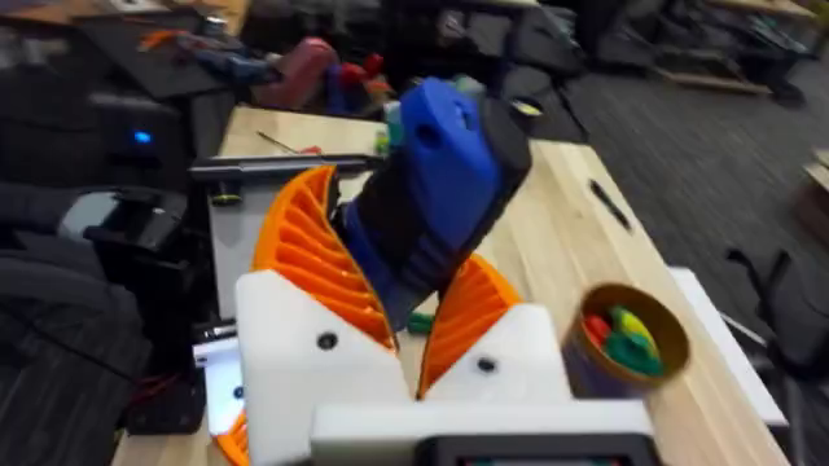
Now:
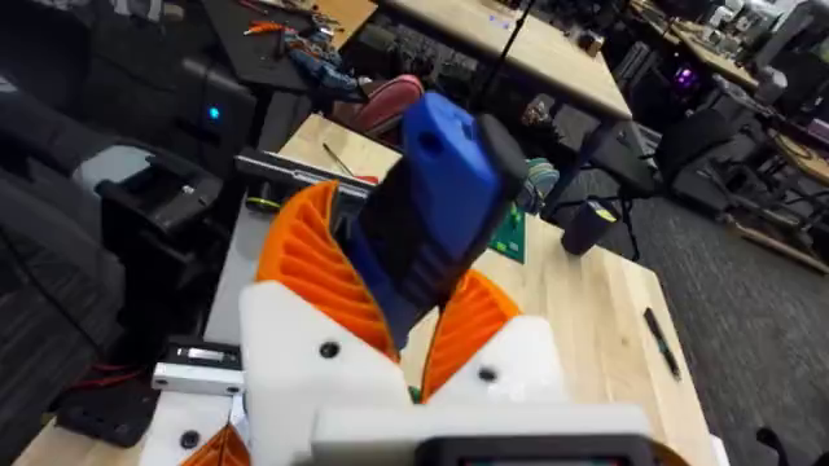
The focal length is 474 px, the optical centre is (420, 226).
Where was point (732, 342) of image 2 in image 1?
[690, 184]
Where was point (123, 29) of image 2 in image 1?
[14, 82]
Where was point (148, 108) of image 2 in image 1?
[74, 154]
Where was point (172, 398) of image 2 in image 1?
[215, 368]
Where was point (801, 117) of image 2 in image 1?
out of view
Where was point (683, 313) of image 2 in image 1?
[640, 173]
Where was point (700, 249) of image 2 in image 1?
[640, 109]
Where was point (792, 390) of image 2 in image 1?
[750, 207]
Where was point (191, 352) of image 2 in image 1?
[215, 331]
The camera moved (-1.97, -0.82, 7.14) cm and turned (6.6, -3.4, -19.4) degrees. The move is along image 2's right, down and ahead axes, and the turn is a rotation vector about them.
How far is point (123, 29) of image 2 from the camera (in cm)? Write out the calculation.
In image 1: (14, 82)
Lens distortion: small
Without the rotation = (14, 82) rotated by (-6.6, 3.4, 19.4) degrees = (130, 33)
Parallax in x = 130 - 123 = 7 px, too small to triangulate
Estimated depth ≈ 190.3 cm
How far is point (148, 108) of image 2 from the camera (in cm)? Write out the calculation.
In image 1: (74, 154)
Lens distortion: small
Without the rotation = (74, 154) rotated by (-6.6, 3.4, 19.4) degrees = (154, 111)
Parallax in x = 154 - 148 = 6 px, too small to triangulate
Estimated depth ≈ 165.2 cm
